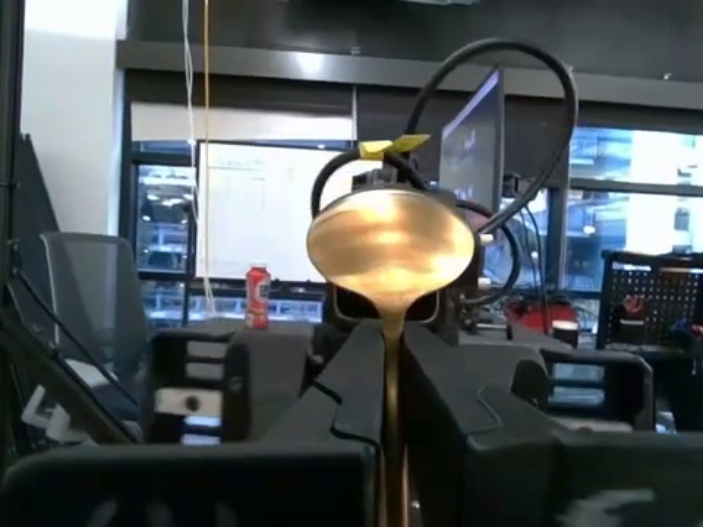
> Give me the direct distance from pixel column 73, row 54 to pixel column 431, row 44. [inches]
Approximately 92.6 inches
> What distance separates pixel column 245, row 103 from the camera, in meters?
Approximately 3.171 meters
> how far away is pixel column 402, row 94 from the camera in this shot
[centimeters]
Approximately 326.1 centimeters
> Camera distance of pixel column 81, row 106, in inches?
Approximately 117.4 inches
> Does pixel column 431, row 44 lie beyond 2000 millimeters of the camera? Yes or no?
Yes
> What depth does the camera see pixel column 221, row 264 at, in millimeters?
Approximately 3105 millimeters
